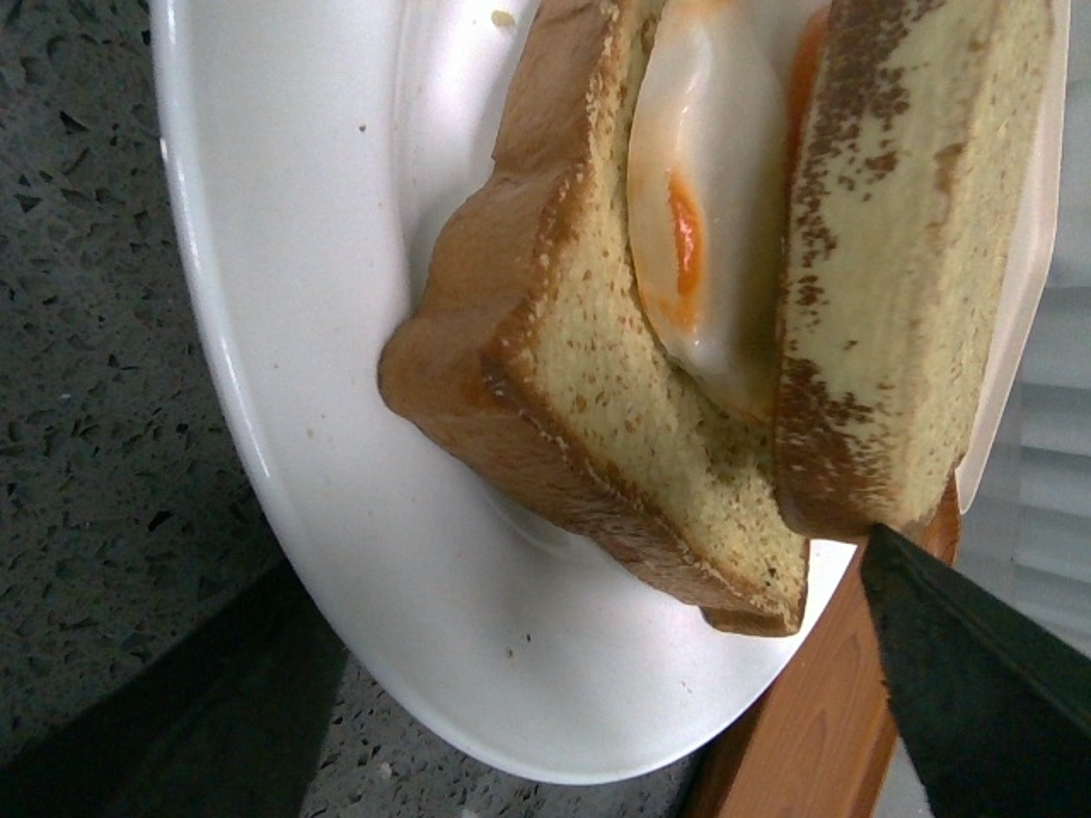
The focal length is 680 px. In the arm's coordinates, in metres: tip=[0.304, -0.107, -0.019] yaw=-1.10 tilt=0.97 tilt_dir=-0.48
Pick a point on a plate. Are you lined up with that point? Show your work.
Plate: pixel (331, 126)
Where the gripper would land, going straight down: (543, 549)
Gap right in the image ≈ -0.043 m
Gap up in the image ≈ 0.052 m
Image right, in the arm's axes = (cos(yaw), sin(yaw)) = (cos(-1.10), sin(-1.10)) = (0.454, -0.891)
Image up, in the arm's axes = (-sin(yaw), cos(yaw)) = (0.891, 0.454)
Move = gap right × image right + gap up × image up = -0.043 × (0.454, -0.891) + 0.052 × (0.891, 0.454) = (0.027, 0.062) m
Goal = tip + move = (0.304, -0.107) + (0.027, 0.062) = (0.331, -0.045) m
Distance to move = √(0.027² + 0.062²) = 0.068 m
Lined up (within 0.02 m)? 0.068 ≥ 0.02, so no
